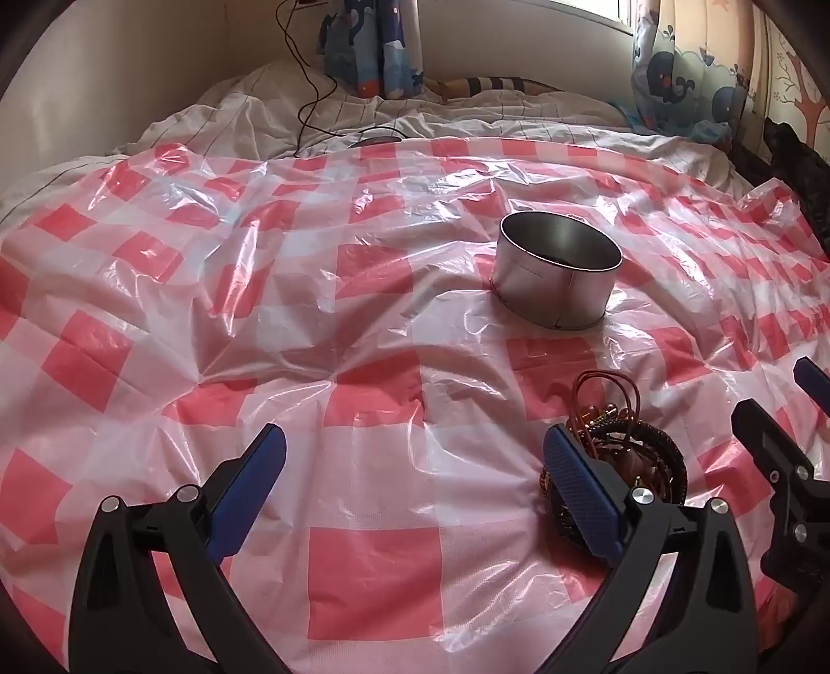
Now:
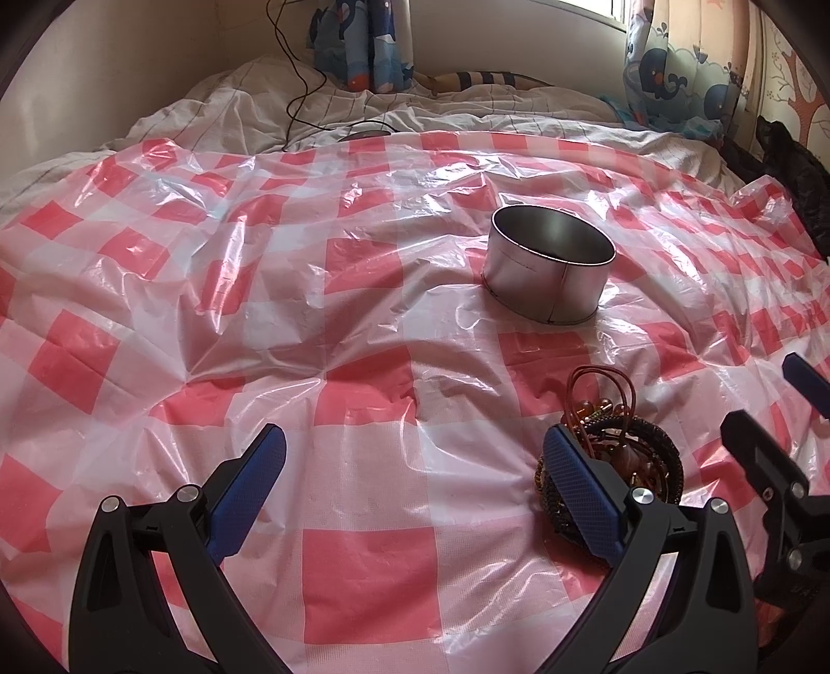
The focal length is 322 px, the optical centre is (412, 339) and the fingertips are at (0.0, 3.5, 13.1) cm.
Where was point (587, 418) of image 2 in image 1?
[592, 423]
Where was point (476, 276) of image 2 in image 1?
[485, 282]
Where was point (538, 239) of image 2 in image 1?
[546, 245]
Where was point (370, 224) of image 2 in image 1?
[380, 230]
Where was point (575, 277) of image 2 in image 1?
[582, 283]
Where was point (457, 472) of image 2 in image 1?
[463, 474]
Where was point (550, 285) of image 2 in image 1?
[557, 291]
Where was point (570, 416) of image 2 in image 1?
[575, 420]
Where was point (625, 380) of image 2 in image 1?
[631, 385]
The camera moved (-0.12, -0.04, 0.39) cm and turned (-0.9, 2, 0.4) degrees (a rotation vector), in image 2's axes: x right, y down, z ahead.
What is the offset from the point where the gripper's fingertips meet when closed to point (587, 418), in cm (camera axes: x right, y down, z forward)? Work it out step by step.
In image 1: (592, 423)
Lens distortion: too large to triangulate
Depth ≈ 14.9 cm
Right of the camera ≈ 9.3 cm
Down from the camera ≈ 4.2 cm
Offset = (right, down, depth) - fingertips = (9.3, 4.2, 14.9) - (0.0, 3.5, 13.1) = (9.3, 0.7, 1.8) cm
Between the fingers? no
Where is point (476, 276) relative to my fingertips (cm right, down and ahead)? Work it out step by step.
In image 1: (485, 282)
Lens distortion: small
Corrected for the turn = (485, 282) rotated by (0.9, -2, -0.4) degrees = (473, 277)
Disparity in x = 473 - 476 = -3 px, too small to triangulate
Depth ≈ 24.1 cm
Right of the camera = (x - centre x) × depth / focal length = (476 - 412) × 24.1 / 322 = 4.8 cm
Down from the camera = (y - centre y) × depth / focal length = (276 - 339) × 24.1 / 322 = -4.7 cm
Offset = (right, down, depth) - fingertips = (4.8, -4.7, 24.1) - (0.0, 3.5, 13.1) = (4.8, -8.2, 11.0) cm
Between the fingers? no
